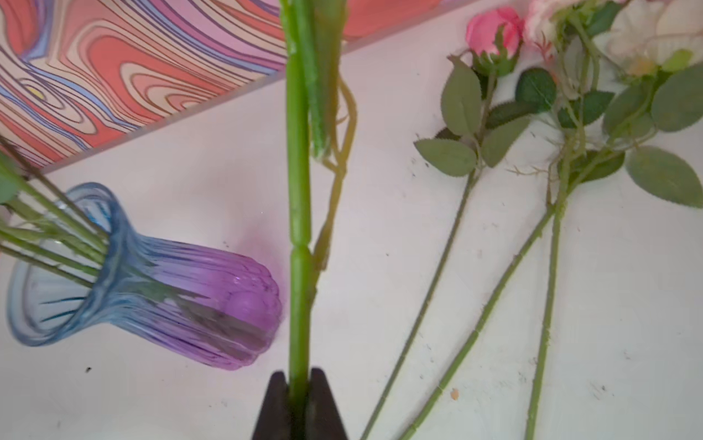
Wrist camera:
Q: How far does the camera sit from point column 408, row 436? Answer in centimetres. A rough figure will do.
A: 33 cm
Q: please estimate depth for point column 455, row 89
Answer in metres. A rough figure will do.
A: 0.35 m
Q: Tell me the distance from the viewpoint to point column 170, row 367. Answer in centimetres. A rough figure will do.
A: 42 cm
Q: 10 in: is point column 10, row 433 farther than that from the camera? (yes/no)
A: Yes
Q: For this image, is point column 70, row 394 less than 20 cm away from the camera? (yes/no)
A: No
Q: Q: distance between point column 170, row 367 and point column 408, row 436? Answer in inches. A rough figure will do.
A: 11 in
